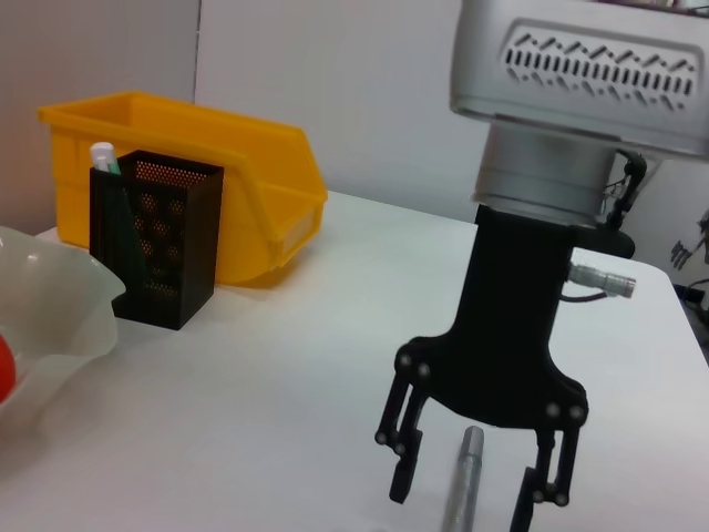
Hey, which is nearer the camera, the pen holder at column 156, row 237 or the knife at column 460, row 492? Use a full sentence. Of the pen holder at column 156, row 237 and the knife at column 460, row 492, the camera is closer to the knife.
